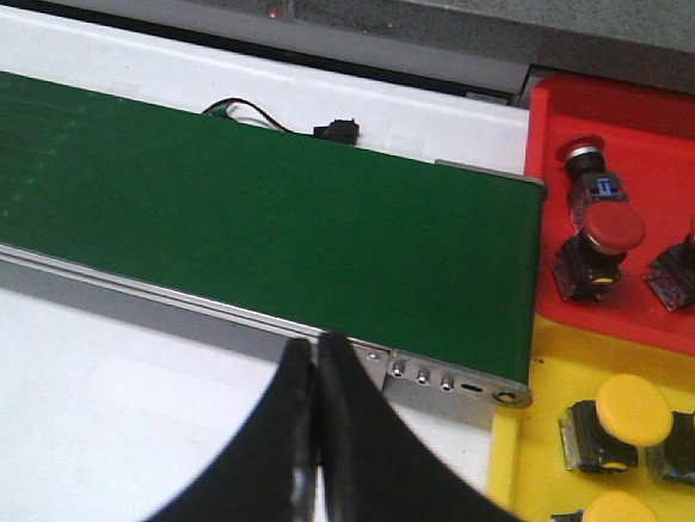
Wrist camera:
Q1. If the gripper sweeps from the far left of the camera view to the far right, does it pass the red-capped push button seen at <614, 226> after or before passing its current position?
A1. after

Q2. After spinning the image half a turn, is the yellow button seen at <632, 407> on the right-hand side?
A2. no

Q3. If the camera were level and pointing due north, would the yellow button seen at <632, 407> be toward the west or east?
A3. east

